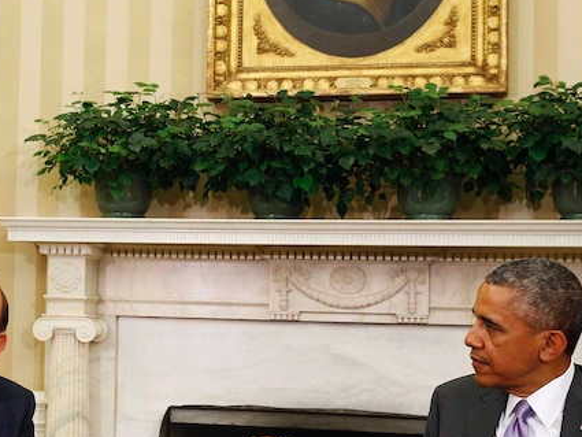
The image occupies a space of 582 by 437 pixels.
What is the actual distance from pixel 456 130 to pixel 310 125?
0.54 metres

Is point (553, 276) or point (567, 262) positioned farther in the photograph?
point (567, 262)

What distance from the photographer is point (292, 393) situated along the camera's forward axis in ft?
14.4

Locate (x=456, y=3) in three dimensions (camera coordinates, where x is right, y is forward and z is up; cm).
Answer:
(67, 444, 87)

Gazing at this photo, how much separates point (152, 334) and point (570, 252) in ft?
5.56

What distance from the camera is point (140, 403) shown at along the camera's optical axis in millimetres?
4452

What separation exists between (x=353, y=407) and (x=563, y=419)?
1.70 metres

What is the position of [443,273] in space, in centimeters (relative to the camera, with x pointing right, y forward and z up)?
(59, 428, -22)

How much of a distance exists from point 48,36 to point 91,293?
1.16m

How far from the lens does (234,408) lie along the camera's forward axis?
4326 mm

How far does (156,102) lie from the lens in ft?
15.0

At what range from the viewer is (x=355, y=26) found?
14.8ft

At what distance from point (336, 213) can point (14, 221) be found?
1320 millimetres

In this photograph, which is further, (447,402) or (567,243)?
(567,243)

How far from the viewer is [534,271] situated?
275cm

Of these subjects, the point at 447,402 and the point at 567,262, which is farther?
the point at 567,262

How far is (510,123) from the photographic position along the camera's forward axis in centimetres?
404

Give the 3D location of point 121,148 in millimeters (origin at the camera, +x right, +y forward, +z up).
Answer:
(-657, 4123, 271)

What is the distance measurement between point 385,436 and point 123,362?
3.68ft

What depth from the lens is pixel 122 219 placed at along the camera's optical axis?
4.20 meters

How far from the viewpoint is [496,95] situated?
14.4ft
